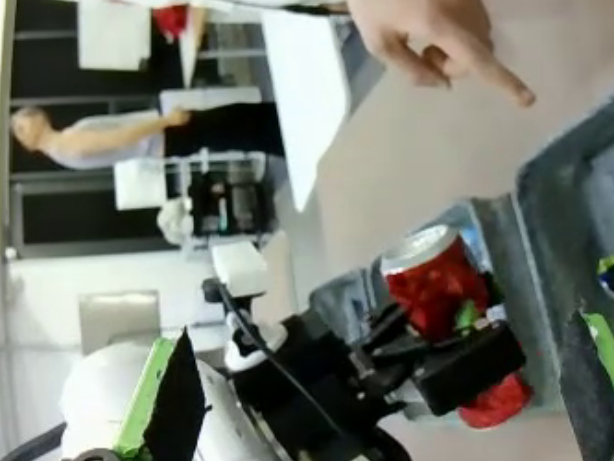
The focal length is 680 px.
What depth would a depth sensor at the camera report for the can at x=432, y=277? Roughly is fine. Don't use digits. forty centimetres
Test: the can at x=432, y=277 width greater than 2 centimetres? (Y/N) Y
